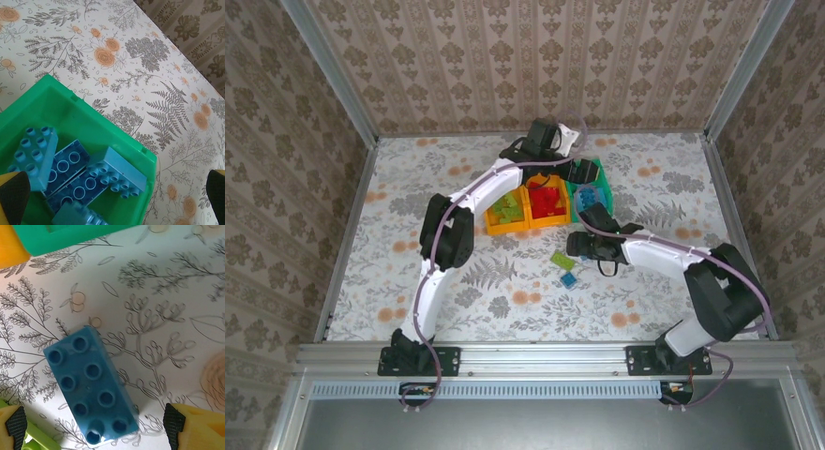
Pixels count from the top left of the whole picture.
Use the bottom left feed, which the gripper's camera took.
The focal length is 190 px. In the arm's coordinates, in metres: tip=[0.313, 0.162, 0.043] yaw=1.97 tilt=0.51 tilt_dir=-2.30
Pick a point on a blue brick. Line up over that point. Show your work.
Blue brick: at (91, 385)
Spot straight below the gripper: (99, 406)
Error right in the picture ≈ -0.004 m
Error up in the picture ≈ 0.011 m
Picture right, in the arm's axes = (cos(yaw), sin(yaw)) = (cos(1.97), sin(1.97)) = (-0.389, 0.921)
Picture up, in the arm's axes = (-sin(yaw), cos(yaw)) = (-0.921, -0.389)
Move = error right * picture right + error up * picture up = -0.004 * (-0.389, 0.921) + 0.011 * (-0.921, -0.389) = (-0.009, -0.008) m
New position = tip + move = (0.313, 0.162) + (-0.009, -0.008) = (0.304, 0.154) m
Length of the move = sqrt((-0.009)^2 + (-0.008)^2) = 0.012 m
Lined up already (within 0.02 m)? 0.012 < 0.02, so yes
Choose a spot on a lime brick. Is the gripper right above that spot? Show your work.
Lime brick: at (35, 440)
Spot straight below the gripper: (99, 406)
Error right in the picture ≈ -0.044 m
Error up in the picture ≈ -0.028 m
Picture right, in the arm's axes = (cos(yaw), sin(yaw)) = (cos(1.97), sin(1.97)) = (-0.389, 0.921)
Picture up, in the arm's axes = (-sin(yaw), cos(yaw)) = (-0.921, -0.389)
Move = error right * picture right + error up * picture up = -0.044 * (-0.389, 0.921) + (-0.028) * (-0.921, -0.389) = (0.043, -0.030) m
New position = tip + move = (0.313, 0.162) + (0.043, -0.030) = (0.356, 0.132) m
Length of the move = sqrt(0.043^2 + (-0.030)^2) = 0.052 m
Lined up (within 0.02 m)? 0.052 >= 0.02, so no
